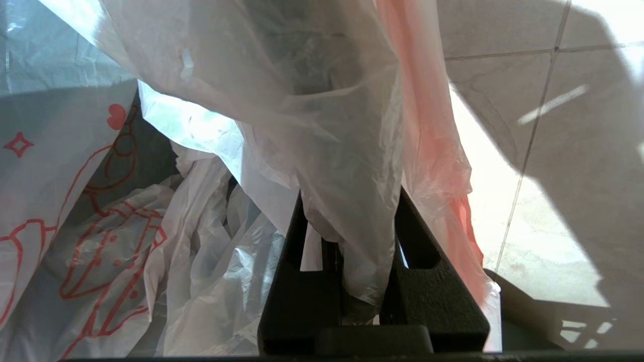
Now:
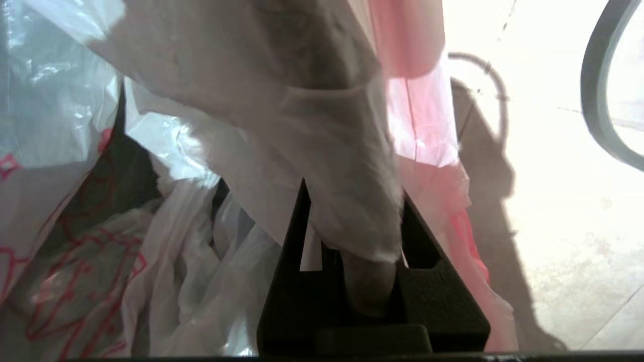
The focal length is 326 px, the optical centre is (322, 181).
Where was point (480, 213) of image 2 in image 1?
[600, 182]
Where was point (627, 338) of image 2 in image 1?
out of view
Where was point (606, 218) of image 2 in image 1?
out of view
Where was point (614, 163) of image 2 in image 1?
out of view
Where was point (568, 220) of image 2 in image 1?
out of view
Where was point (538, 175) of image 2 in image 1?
out of view
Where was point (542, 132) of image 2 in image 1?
out of view
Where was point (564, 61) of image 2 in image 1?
out of view
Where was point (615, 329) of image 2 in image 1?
out of view
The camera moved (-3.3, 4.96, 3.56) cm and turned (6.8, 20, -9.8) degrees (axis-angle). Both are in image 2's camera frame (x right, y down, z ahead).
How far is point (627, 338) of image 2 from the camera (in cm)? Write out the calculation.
Match in image 1: out of view, so can't triangulate
Estimated depth: about 44.4 cm
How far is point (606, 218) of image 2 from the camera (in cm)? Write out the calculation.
Match in image 1: out of view, so can't triangulate
Estimated depth: about 39.0 cm
